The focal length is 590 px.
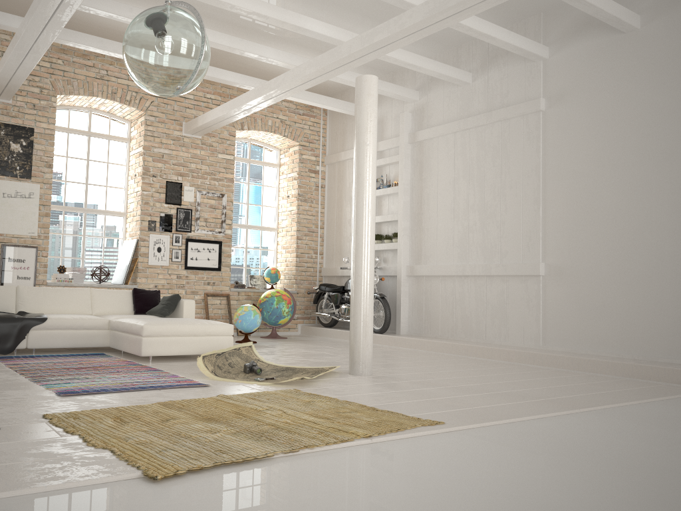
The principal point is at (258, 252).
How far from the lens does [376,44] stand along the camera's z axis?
6.36m

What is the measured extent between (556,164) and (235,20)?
4.92m

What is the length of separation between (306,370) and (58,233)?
17.8 feet

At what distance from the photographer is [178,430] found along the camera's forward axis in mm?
3427

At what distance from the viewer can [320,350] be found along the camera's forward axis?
850cm

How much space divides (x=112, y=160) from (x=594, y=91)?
735 centimetres

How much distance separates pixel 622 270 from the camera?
23.3 feet

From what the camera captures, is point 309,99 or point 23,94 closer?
point 23,94

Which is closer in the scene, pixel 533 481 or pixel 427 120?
pixel 533 481

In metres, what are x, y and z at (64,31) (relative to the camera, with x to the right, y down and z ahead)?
(-2.62, -2.97, 7.97)

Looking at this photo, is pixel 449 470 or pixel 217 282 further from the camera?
pixel 217 282

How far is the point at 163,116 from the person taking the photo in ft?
33.0

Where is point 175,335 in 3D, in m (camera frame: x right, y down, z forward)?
(-0.92, 0.92, 6.60)

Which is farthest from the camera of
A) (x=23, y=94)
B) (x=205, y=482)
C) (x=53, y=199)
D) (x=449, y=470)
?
(x=53, y=199)

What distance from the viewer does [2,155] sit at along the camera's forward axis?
867 cm

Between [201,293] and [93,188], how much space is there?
2558 millimetres

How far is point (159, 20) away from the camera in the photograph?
3.17 meters

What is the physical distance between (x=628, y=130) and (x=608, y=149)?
302mm

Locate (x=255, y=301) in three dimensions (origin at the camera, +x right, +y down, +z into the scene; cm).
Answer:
(-7, 90, 1093)

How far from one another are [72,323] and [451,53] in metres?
7.06

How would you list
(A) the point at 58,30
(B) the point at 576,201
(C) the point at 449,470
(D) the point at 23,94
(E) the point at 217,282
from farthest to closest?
(E) the point at 217,282 → (D) the point at 23,94 → (B) the point at 576,201 → (A) the point at 58,30 → (C) the point at 449,470

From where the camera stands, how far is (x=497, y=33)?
294 inches

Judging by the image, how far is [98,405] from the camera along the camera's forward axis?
408 centimetres
